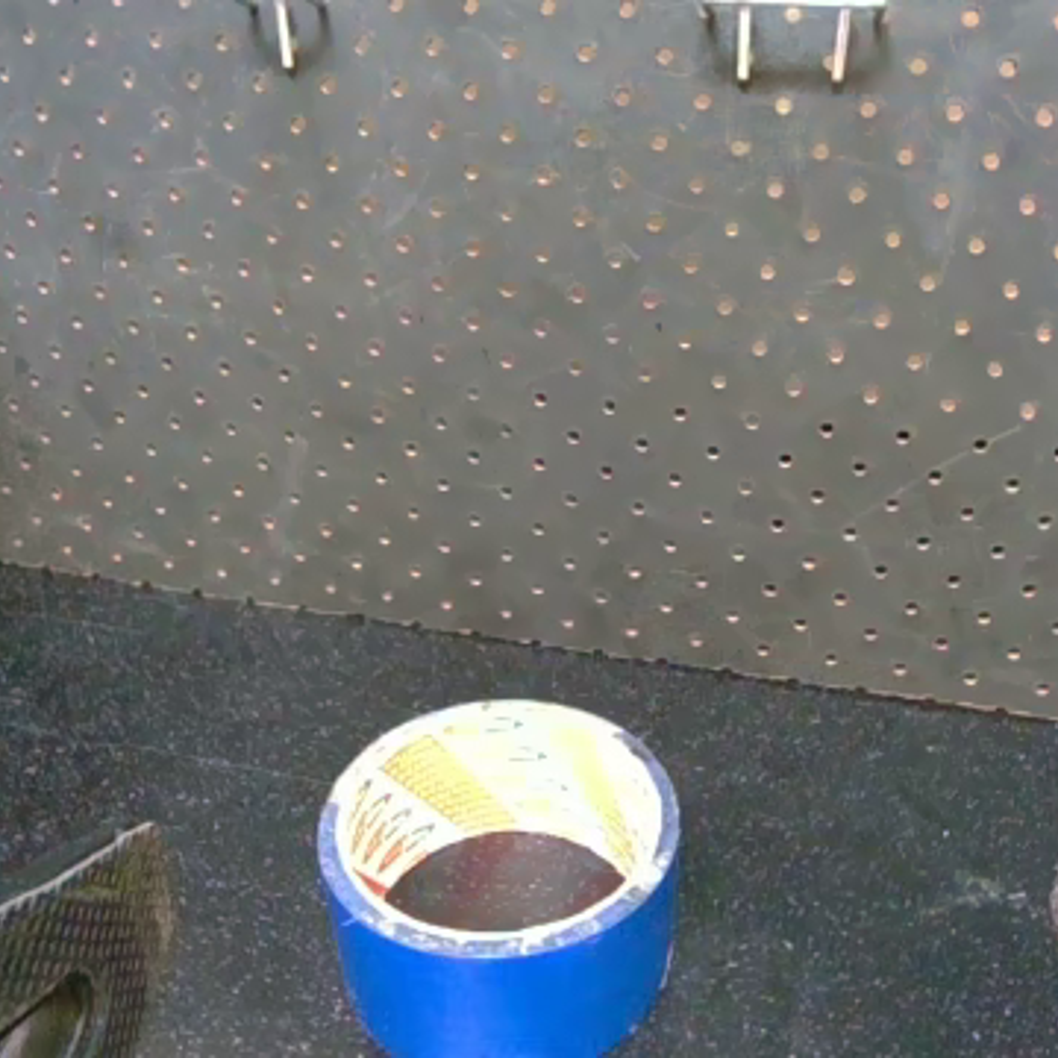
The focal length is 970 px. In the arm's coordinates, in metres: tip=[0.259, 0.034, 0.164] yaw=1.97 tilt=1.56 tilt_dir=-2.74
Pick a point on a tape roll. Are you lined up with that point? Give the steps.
Tape roll: at (498, 877)
Where the gripper would land, going straight down: below the picture
Offset right in the picture ≈ -0.034 m
Offset up in the picture ≈ 0.131 m
Picture right, in the arm's axes = (cos(yaw), sin(yaw)) = (cos(1.97), sin(1.97)) = (-0.389, 0.921)
Picture up, in the arm's axes = (-sin(yaw), cos(yaw)) = (-0.921, -0.389)
Move = offset right * picture right + offset up * picture up = -0.034 * (-0.389, 0.921) + 0.131 * (-0.921, -0.389) = (-0.107, -0.082) m
Goal = tip + move = (0.259, 0.034) + (-0.107, -0.082) = (0.152, -0.048) m
Length of the move = sqrt((-0.107)^2 + (-0.082)^2) = 0.135 m
Lined up (within 0.02 m)? 0.135 >= 0.02, so no
